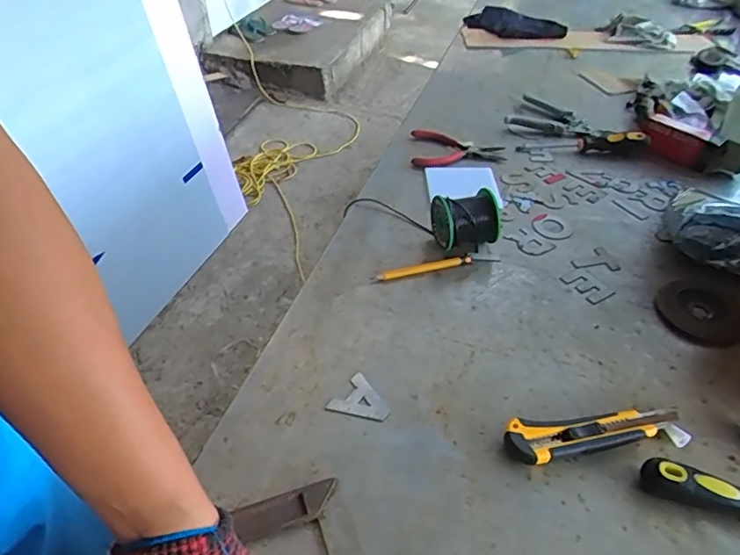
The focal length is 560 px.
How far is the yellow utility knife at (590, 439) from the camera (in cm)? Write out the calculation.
Edges: (505, 432), (677, 419)
Actual size parallel to the image plane: about 16.0 cm
Apparent size = sqrt((677 - 505)^2 + (432 - 419)^2) = 172 px
Depth = focal length * actual size / apparent size = 560 * 16.0 / 172 = 52.1 cm
